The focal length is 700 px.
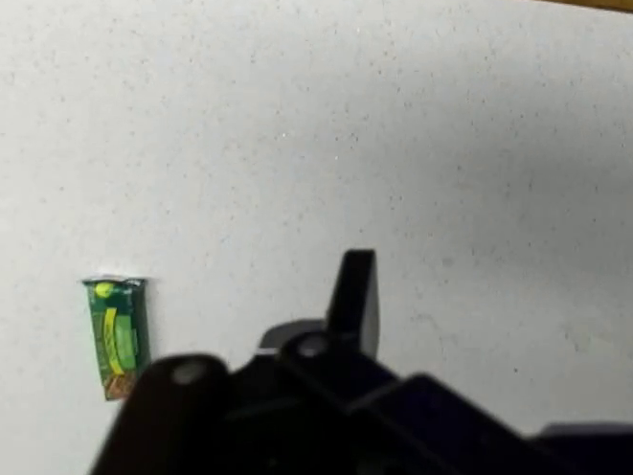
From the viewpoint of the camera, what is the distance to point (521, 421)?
670 millimetres

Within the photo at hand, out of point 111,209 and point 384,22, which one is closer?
point 384,22

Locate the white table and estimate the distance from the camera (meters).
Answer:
(409,98), 0.561 meters

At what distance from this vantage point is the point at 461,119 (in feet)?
1.845

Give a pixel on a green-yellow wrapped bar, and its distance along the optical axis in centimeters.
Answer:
[119,337], 65.4 centimeters

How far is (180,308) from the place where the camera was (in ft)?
2.174

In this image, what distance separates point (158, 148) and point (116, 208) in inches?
2.64

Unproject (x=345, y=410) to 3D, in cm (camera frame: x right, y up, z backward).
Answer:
(0.4, -2.4, -9.9)

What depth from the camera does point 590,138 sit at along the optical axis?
1.820 ft

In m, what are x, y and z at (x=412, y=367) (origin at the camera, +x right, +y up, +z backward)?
(0.090, -0.122, -0.658)

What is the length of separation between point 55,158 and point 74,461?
0.310 m

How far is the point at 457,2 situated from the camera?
0.531 metres

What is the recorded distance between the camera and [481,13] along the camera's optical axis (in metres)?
0.531

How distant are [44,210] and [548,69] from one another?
1.445 feet

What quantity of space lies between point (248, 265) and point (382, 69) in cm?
21.1

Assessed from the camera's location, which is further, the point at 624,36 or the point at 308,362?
the point at 624,36

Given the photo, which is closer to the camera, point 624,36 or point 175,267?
point 624,36

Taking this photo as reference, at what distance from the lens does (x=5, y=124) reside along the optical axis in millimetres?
615

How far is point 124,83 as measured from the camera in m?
0.589
